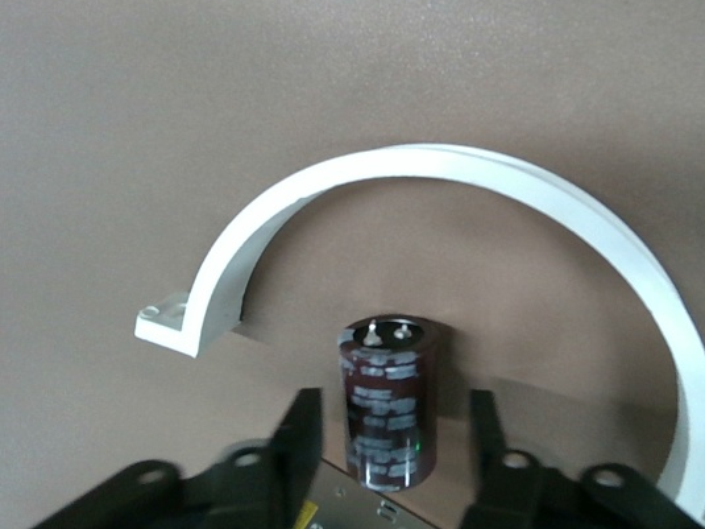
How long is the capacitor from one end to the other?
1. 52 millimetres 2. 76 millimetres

1.

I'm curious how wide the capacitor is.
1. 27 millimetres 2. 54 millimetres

1.

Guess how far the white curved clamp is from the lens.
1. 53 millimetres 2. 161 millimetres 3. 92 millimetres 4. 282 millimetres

2.

